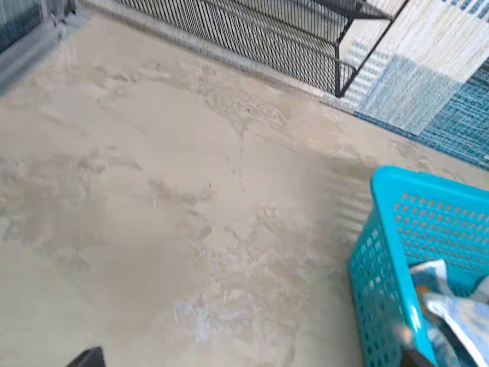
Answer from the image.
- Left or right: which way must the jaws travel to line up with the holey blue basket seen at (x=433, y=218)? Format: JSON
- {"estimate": "right"}
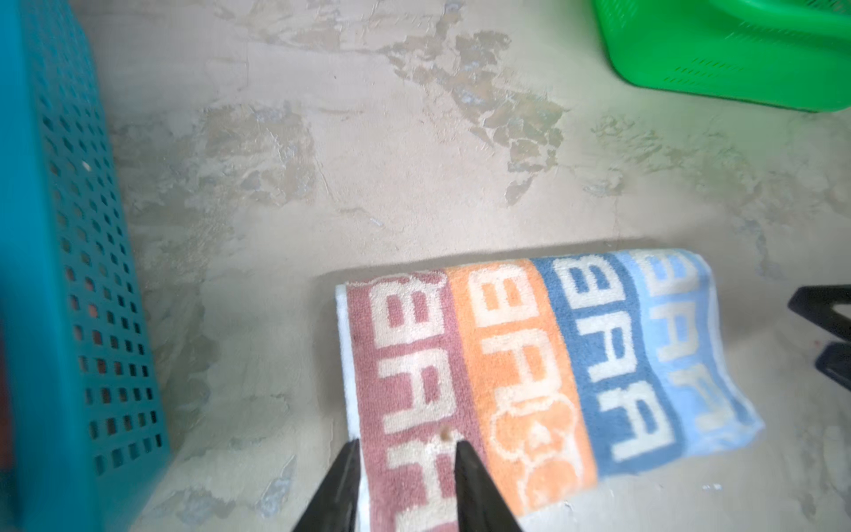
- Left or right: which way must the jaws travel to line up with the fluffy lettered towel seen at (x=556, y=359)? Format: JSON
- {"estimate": "right"}
